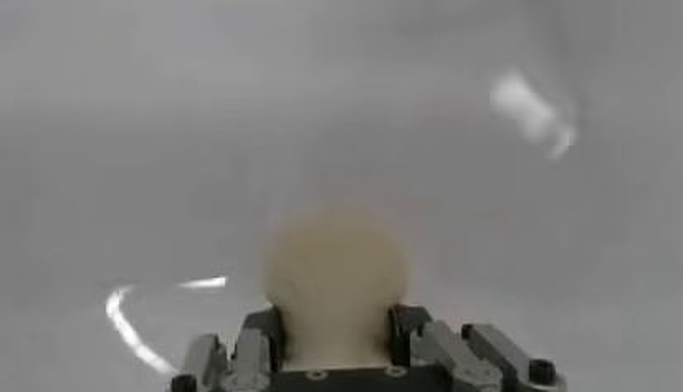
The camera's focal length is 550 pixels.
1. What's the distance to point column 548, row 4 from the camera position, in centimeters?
Maybe 30.0 cm.
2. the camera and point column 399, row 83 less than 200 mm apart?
no
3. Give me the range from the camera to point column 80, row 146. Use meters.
Roughly 0.255 m.
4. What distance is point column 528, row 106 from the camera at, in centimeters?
Close to 29.0 cm.
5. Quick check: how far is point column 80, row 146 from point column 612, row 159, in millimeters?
Close to 278 mm.
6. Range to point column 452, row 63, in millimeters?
Somewhere near 284 mm.
